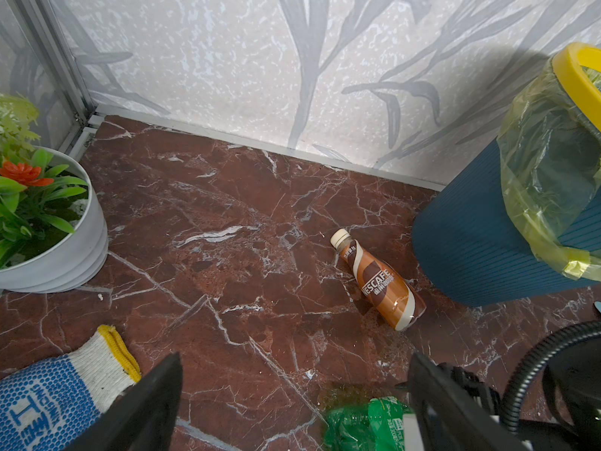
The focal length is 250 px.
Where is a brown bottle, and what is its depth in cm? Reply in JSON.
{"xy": [387, 292], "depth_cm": 36.3}
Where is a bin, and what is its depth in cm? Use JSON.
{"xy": [542, 221], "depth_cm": 28.3}
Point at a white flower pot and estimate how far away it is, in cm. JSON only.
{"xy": [59, 270], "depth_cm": 24.6}
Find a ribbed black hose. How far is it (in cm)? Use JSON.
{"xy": [580, 332], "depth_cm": 17.7}
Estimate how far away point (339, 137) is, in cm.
52.7
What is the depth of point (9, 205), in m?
0.186
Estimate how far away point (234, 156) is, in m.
0.473
